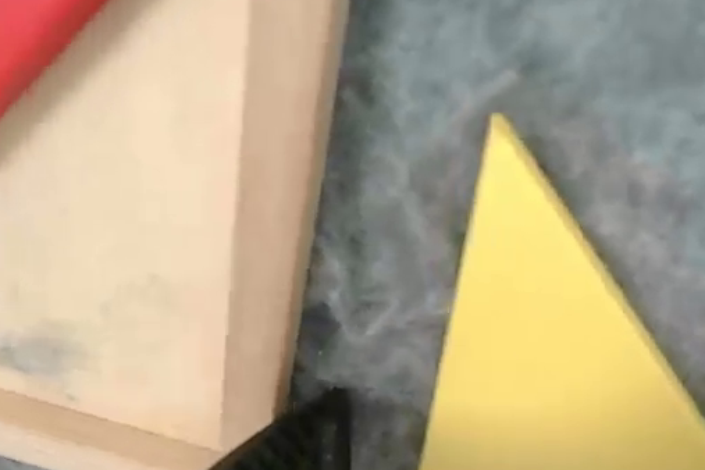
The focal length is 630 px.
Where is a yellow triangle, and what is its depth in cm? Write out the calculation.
Location: (549, 355)
Edges: (442, 353), (695, 404)
Span in pixels = √((695 − 442)² + (404 − 353)²) = 258 px
Real span ≈ 4.3 cm
Depth = focal length × real span ÷ span in pixels = 630 × 4.3 ÷ 258 = 10.5 cm
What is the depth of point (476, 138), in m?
0.092
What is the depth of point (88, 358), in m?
0.128
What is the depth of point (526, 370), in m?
0.107
